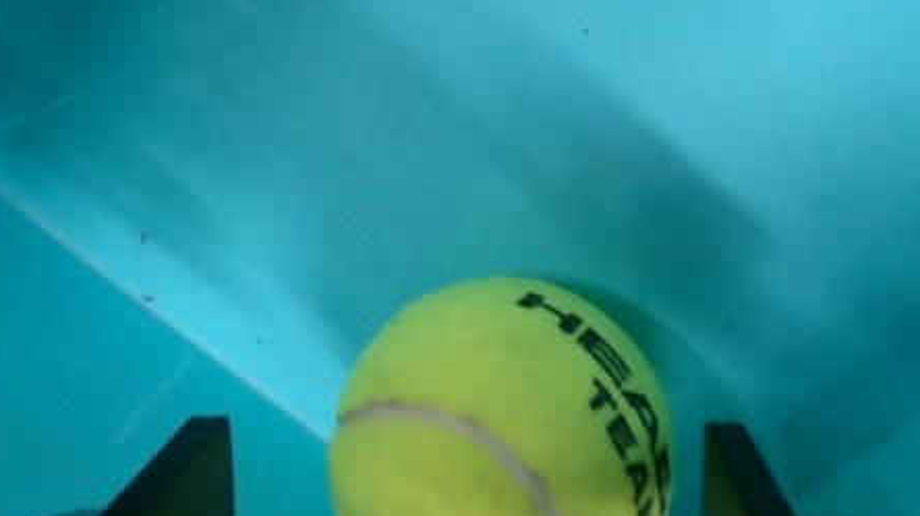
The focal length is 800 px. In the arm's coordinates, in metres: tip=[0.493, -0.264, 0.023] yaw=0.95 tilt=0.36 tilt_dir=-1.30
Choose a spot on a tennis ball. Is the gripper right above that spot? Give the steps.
Tennis ball: at (502, 450)
Going straight down, the gripper lands at: (474, 440)
Offset right in the picture ≈ 0.013 m
Offset up in the picture ≈ 0.024 m
Picture right, in the arm's axes = (cos(yaw), sin(yaw)) = (cos(0.95), sin(0.95)) = (0.582, 0.813)
Picture up, in the arm's axes = (-sin(yaw), cos(yaw)) = (-0.813, 0.582)
Move = offset right × picture right + offset up × picture up = 0.013 × (0.582, 0.813) + 0.024 × (-0.813, 0.582) = (-0.012, 0.025) m
New position = tip + move = (0.493, -0.264) + (-0.012, 0.025) = (0.481, -0.239) m
Length of the move = √((-0.012)² + 0.025²) = 0.028 m
Lined up (within 0.02 m)? 0.028 ≥ 0.02, so no
